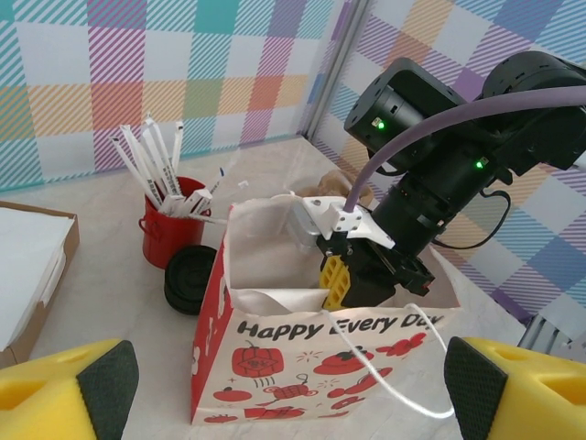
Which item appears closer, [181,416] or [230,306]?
[230,306]

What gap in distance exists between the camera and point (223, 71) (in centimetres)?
73.5

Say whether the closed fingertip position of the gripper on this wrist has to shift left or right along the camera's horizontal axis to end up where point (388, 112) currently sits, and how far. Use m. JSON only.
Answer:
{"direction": "right", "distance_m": 0.073}

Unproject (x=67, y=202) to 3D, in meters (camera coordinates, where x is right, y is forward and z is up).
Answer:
(-0.370, 0.598, 0.032)

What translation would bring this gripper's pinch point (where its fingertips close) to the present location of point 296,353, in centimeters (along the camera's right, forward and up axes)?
(0.6, 21.8, -7.9)

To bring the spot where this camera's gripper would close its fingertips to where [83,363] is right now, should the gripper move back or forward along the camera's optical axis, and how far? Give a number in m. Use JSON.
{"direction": "back", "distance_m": 0.018}

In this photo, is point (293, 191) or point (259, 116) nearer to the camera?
point (293, 191)

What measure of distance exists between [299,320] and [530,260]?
2.323 feet

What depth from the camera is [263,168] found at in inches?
33.55

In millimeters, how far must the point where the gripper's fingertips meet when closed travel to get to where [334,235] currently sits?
182

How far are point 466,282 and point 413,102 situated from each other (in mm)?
637

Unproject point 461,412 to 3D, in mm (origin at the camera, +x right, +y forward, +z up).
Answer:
(42, 87, -46)

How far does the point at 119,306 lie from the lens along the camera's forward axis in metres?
0.498

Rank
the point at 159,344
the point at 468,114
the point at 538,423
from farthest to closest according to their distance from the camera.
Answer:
the point at 159,344 > the point at 468,114 > the point at 538,423

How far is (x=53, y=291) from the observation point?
0.465 m

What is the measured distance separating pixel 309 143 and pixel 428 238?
74.0 centimetres

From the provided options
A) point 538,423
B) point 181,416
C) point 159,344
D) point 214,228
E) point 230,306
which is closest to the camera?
point 538,423

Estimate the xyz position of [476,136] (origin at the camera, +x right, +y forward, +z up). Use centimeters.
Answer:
(14.0, 26.5, 6.3)

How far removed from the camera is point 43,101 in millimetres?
545

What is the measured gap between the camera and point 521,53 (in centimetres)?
27.2

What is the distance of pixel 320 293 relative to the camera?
340 mm

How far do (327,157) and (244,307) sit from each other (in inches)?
32.20

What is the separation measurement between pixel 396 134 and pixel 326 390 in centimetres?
28.0

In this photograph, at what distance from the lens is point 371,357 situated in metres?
0.343

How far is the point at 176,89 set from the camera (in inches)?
26.99

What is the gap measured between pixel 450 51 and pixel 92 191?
30.36 inches
